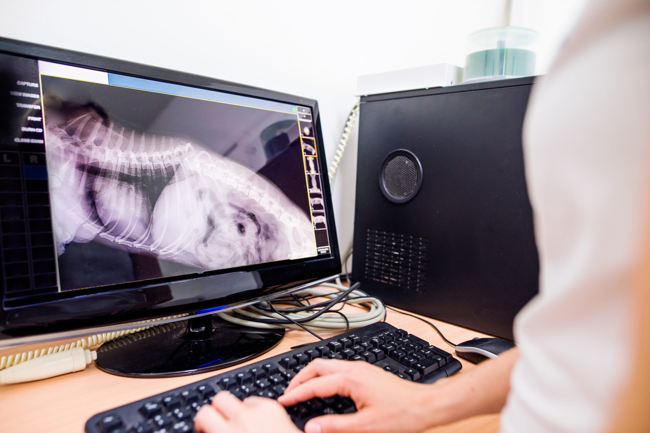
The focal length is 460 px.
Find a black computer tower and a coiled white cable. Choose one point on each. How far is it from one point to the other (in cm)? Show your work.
Black computer tower: at (447, 204), depth ≈ 76.1 cm
Coiled white cable: at (320, 320), depth ≈ 71.5 cm
Difference across the image ≈ 27.5 cm
Depth difference = 76.1 − 71.5 = 4.6 cm
Distance = √(difference across the image² + depth difference²) = √(27.5² + 4.6²) = 27.9 cm
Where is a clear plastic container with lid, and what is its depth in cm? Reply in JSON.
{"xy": [500, 54], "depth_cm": 87.7}
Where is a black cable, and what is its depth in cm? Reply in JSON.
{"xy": [303, 308], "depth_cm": 73.4}
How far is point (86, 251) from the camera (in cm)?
53.9
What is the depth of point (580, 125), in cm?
33.5
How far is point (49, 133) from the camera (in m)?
0.529
